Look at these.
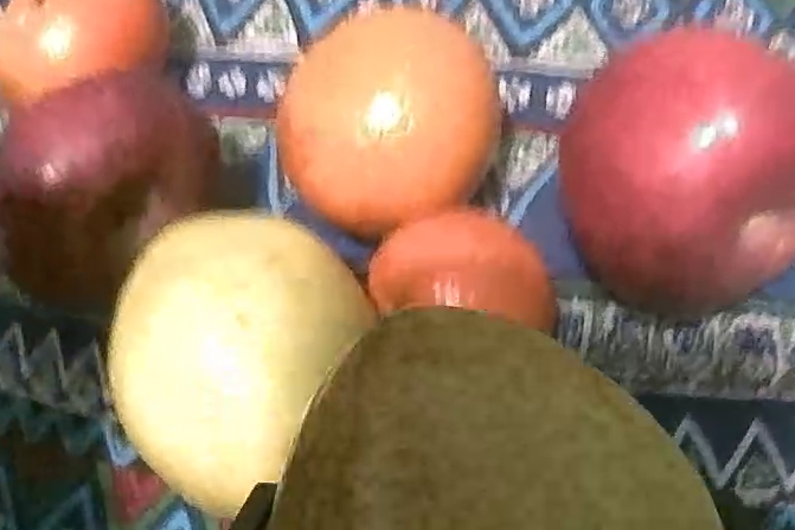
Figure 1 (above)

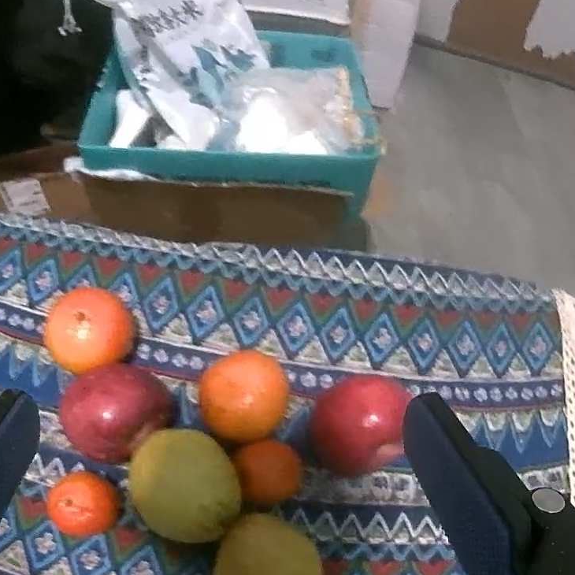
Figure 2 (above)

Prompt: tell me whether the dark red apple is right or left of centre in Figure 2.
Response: Left.

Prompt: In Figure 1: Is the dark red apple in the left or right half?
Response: Right.

